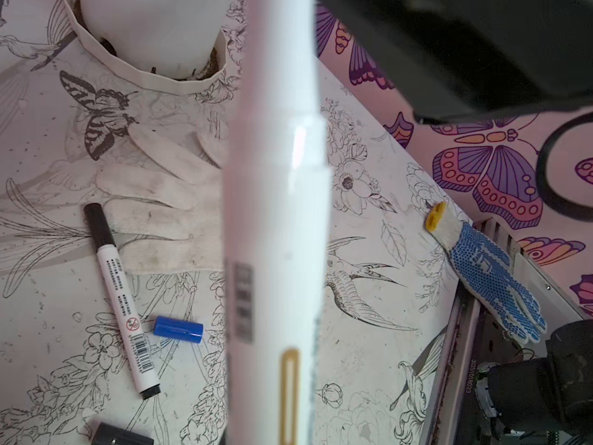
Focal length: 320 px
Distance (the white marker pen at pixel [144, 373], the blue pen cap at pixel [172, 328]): 0.033 meters
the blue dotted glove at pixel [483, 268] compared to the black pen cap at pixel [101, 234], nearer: the black pen cap
